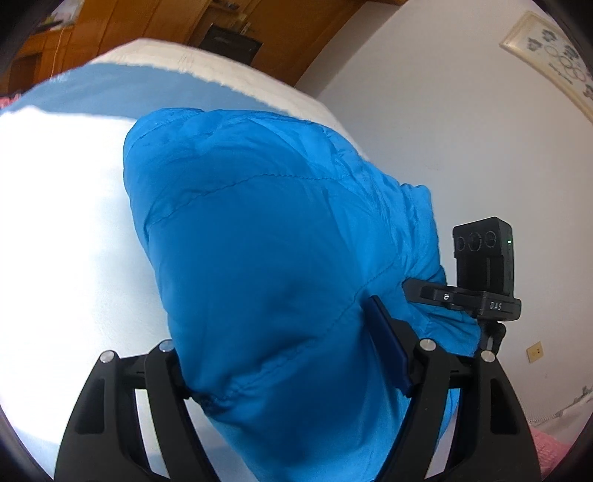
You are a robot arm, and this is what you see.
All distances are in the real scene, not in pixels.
Can you estimate how far the spot at [156, 404] is from the spot at [436, 174]? Round it. Don't use digits.

One hundred thirty-one centimetres

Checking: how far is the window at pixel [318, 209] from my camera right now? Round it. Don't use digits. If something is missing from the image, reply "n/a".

n/a

